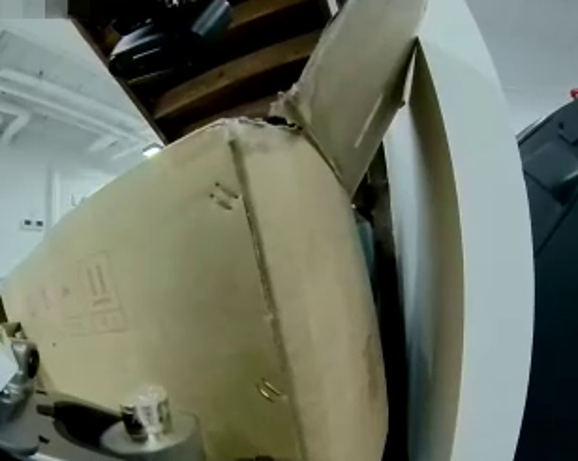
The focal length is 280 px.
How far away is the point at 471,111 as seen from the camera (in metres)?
0.35

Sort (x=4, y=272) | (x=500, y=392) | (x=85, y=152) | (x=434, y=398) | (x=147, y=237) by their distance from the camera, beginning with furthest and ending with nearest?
(x=85, y=152), (x=4, y=272), (x=434, y=398), (x=500, y=392), (x=147, y=237)

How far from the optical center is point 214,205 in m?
0.16

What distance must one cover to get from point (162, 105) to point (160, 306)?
200.6cm

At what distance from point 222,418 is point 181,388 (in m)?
0.04

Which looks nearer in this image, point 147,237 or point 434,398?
point 147,237

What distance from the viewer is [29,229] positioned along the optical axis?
6.402 ft

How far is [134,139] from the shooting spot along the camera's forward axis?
2700 mm

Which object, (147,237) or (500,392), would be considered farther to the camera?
(500,392)

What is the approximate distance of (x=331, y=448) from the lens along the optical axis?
16.0 centimetres

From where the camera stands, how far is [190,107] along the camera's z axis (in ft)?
5.98

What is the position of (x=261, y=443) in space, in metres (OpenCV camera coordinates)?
(-0.016, 0.143, 0.155)

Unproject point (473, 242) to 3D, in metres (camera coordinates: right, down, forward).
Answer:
(0.229, 0.004, 0.333)

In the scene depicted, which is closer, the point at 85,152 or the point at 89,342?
the point at 89,342

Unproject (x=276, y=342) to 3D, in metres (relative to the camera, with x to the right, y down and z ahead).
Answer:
(-0.006, 0.064, 0.154)

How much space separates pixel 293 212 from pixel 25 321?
407 mm

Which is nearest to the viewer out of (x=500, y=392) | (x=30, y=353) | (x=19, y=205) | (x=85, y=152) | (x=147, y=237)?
(x=30, y=353)

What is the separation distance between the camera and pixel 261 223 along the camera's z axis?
15.8 cm

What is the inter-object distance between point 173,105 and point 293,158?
6.297 feet

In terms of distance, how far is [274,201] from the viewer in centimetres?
16.4

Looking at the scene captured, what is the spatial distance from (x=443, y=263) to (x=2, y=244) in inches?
113.52

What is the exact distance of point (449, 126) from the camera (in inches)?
14.23
